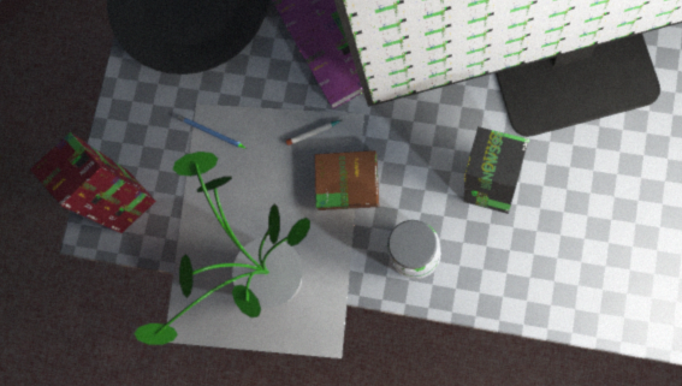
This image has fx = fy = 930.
Q: Depth comparison between the point at (x=371, y=319) and the box at (x=347, y=180): which is farther? Answer in a sentence.
A: Between the point at (x=371, y=319) and the box at (x=347, y=180), the object deeper in the scene is the point at (x=371, y=319).
Q: distance camera the point at (x=426, y=249)
[centimetres] Answer in a sentence.
A: The point at (x=426, y=249) lies at roughly 122 cm from the camera.
Q: How far off is the point at (x=292, y=141) from whoever took this picture in centimetres? Answer in a sentence.
A: The scene depth at the point at (x=292, y=141) is 138 cm.
Q: In this image, is the point at (x=188, y=60) over 300 cm away from the camera? (yes/no)
A: No.
